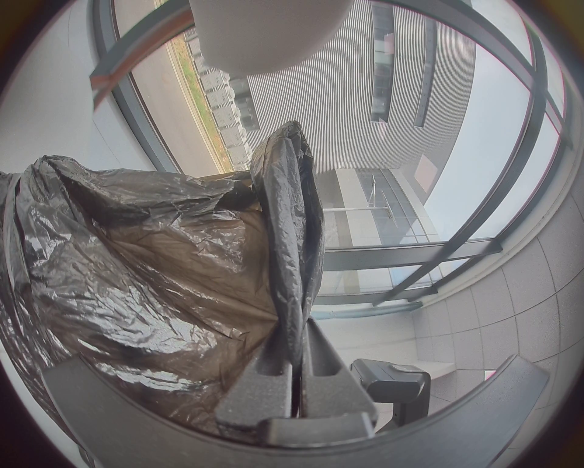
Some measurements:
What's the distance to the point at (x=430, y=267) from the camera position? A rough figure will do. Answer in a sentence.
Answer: The distance from the camera to the point at (x=430, y=267) is 124 cm.
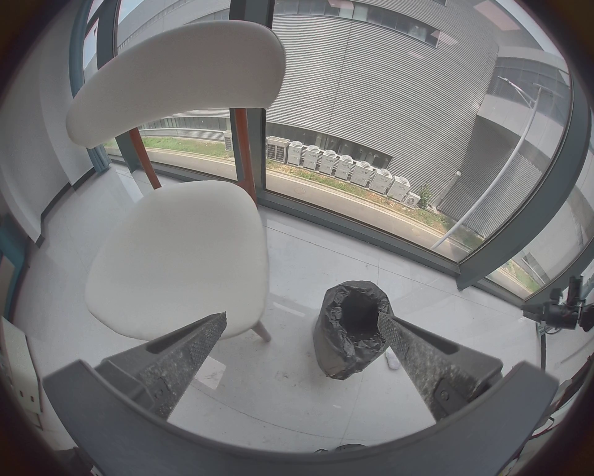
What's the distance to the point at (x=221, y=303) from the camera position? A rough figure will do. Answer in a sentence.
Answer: The distance from the camera to the point at (x=221, y=303) is 20 cm.
